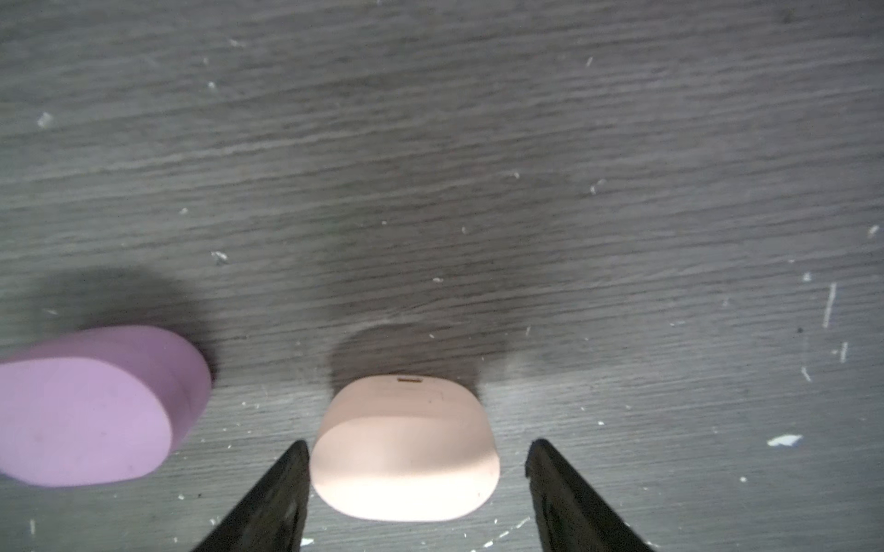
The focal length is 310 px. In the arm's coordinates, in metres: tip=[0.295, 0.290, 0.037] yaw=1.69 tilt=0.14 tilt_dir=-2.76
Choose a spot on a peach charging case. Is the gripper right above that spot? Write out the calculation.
Peach charging case: pixel (403, 458)
Spot straight below the gripper: (419, 455)
Gap right in the picture ≈ -0.004 m
Gap up in the picture ≈ 0.000 m
Picture right, in the arm's axes = (cos(yaw), sin(yaw)) = (cos(1.69), sin(1.69)) = (-0.119, 0.993)
Picture up, in the arm's axes = (-sin(yaw), cos(yaw)) = (-0.993, -0.119)
Move = gap right · picture right + gap up · picture up = -0.004 · (-0.119, 0.993) + 0.000 · (-0.993, -0.119) = (0.000, -0.004) m
New position = tip + move = (0.295, 0.290) + (0.000, -0.004) = (0.295, 0.286) m
Length of the move = √(0.000² + (-0.004)²) = 0.004 m
Lined up (within 0.02 m)? 0.004 < 0.02, so yes
